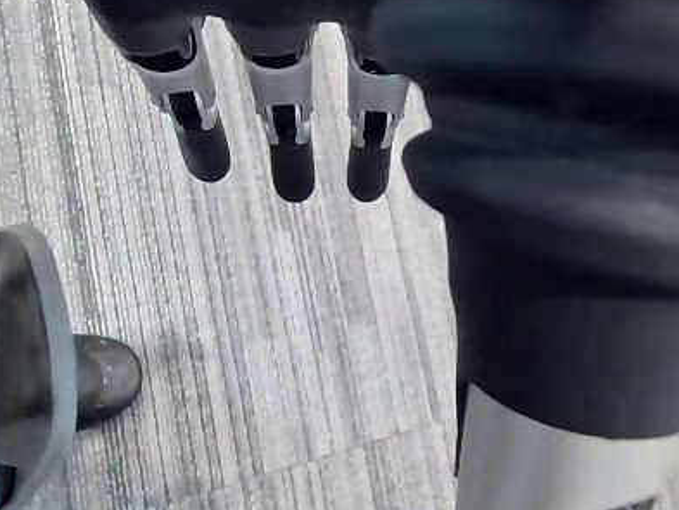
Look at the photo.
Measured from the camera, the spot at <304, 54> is 13.2 cm away.
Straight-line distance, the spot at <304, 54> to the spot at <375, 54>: 7.4 cm.
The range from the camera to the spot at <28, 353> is 12.5 cm.
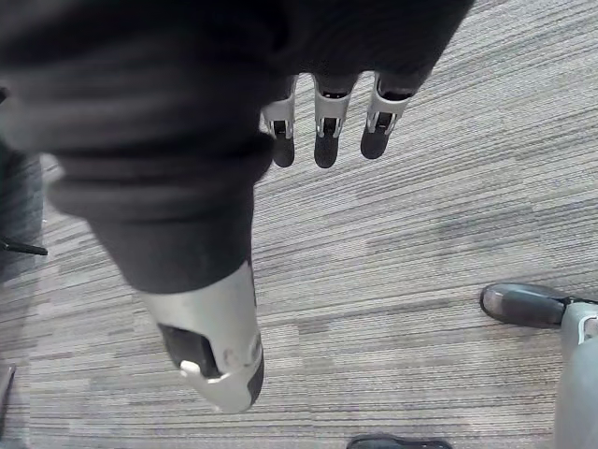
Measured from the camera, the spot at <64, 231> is 107.7 cm away.
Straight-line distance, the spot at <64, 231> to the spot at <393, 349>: 119.9 cm.
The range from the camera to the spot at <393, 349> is 52.5 cm.
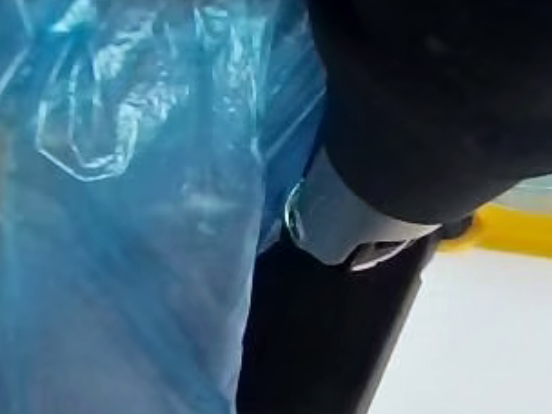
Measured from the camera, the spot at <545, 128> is 8.7 cm away.
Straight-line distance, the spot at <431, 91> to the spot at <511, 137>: 1.6 cm.
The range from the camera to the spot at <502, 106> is 8.4 cm.
